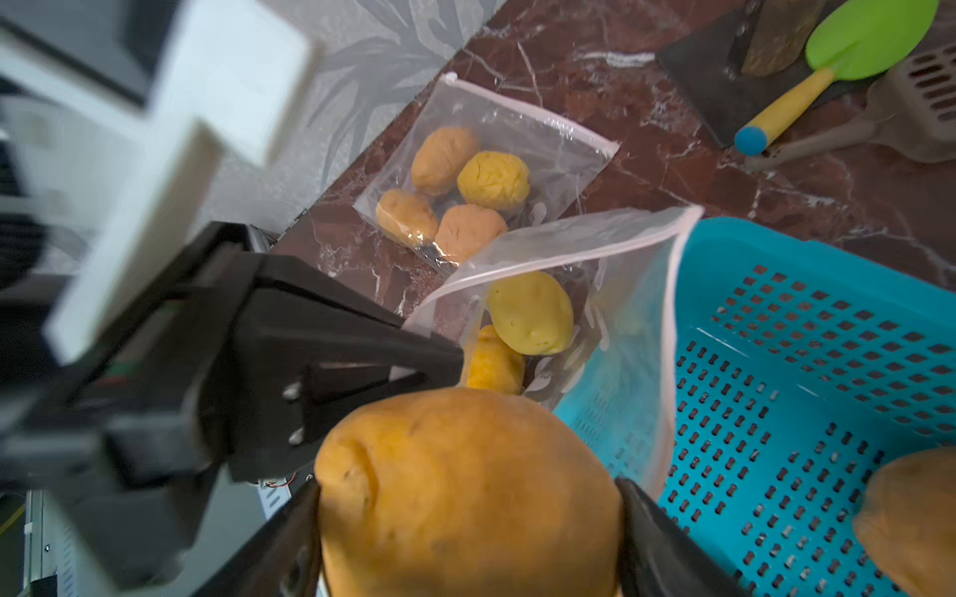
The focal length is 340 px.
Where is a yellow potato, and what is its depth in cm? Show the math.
Position in the image: (529, 303)
Opposite edges: (494, 325), (571, 306)
Apparent span = √((571 − 494)² + (325 − 306)²) = 79 px
True span ≈ 6.4 cm
Distance from the camera = focal length × true span ÷ apparent span = 340 × 6.4 ÷ 79 = 27.5 cm
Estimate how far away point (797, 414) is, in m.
0.253
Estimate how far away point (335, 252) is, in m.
0.484
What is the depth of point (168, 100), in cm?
6.6
